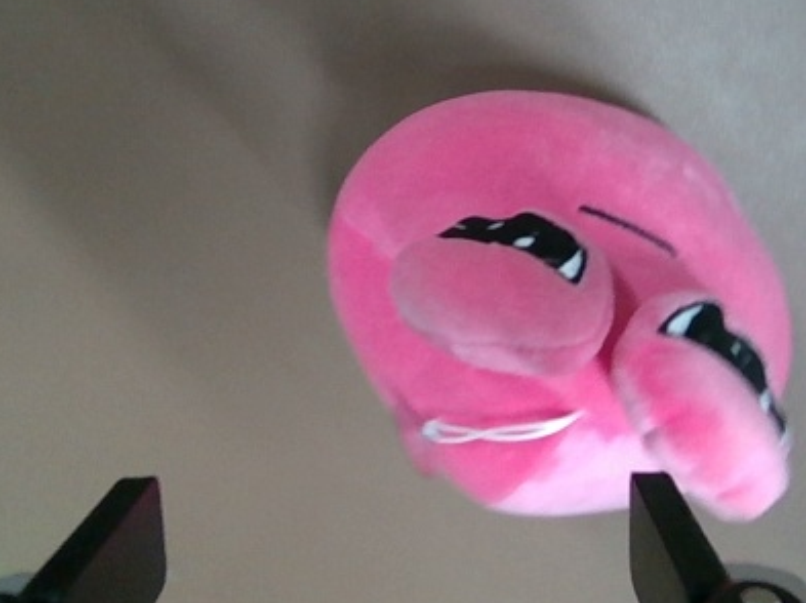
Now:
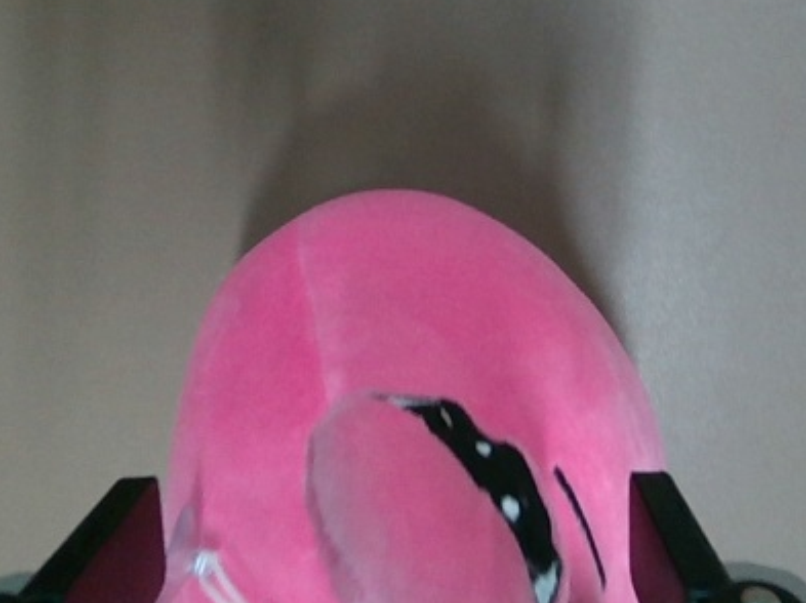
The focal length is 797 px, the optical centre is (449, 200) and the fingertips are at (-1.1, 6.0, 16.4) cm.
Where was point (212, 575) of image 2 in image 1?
[440, 431]
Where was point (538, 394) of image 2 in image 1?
[535, 174]
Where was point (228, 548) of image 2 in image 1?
[440, 411]
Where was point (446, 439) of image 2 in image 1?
[459, 236]
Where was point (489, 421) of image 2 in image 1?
[505, 212]
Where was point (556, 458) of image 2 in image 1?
[577, 201]
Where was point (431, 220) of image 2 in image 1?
[407, 134]
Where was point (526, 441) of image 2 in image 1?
[540, 205]
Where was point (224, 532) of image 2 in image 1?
[431, 405]
